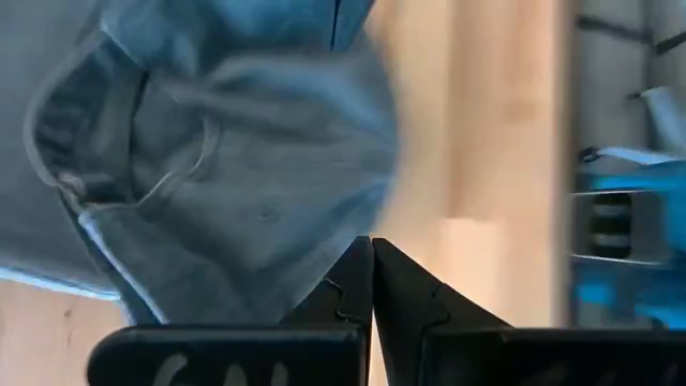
- point-to-point distance the surface at (583,144)–the surface at (669,288): 11.3 cm.
- the surface at (262,268) camera depth: 17.2 cm.
- the surface at (583,144)/the surface at (321,89) farther from lens: The surface at (583,144).
- closest between the surface at (200,156) and the surface at (669,288): The surface at (200,156).
- farther target (the surface at (389,18), the surface at (71,146)): The surface at (389,18).
- dist the surface at (200,156) to the surface at (321,89): 7.1 cm.
